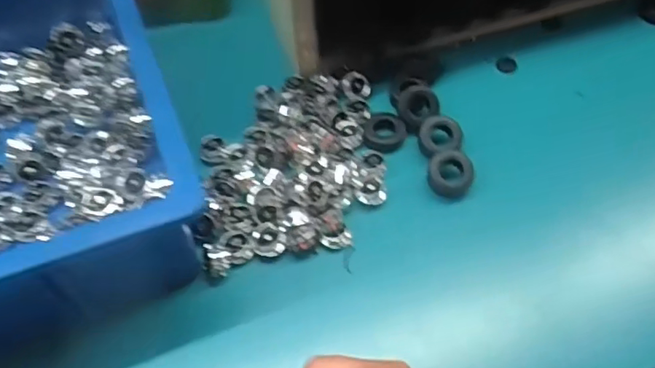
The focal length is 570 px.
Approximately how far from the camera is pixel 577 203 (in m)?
0.520

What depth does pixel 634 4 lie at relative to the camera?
663 millimetres

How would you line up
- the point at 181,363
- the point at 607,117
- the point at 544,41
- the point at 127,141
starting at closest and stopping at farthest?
1. the point at 181,363
2. the point at 127,141
3. the point at 607,117
4. the point at 544,41

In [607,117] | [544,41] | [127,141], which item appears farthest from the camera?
[544,41]

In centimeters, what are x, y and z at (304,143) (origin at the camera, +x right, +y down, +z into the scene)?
(-1.9, -3.5, 49.3)

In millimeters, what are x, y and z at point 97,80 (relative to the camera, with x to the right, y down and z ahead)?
(-213, -96, 537)

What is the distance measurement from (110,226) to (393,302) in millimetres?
247

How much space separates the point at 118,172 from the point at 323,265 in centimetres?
18.2

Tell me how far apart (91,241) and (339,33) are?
0.388 metres

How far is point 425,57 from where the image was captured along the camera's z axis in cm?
58.3

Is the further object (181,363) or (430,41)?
(430,41)

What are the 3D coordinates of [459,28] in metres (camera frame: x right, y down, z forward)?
(0.142, -0.167, 0.605)

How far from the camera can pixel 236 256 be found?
0.441 m

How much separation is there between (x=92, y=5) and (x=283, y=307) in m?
0.355

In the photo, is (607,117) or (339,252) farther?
(607,117)

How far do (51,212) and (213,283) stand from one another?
0.142 meters

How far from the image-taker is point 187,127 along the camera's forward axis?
627 mm

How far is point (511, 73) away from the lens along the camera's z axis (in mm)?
584

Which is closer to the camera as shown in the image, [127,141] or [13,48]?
[127,141]

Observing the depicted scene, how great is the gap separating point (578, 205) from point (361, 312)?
0.230 metres

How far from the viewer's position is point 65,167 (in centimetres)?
47.4

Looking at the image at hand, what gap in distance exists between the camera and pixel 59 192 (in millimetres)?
455

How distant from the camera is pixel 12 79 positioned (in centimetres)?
54.3
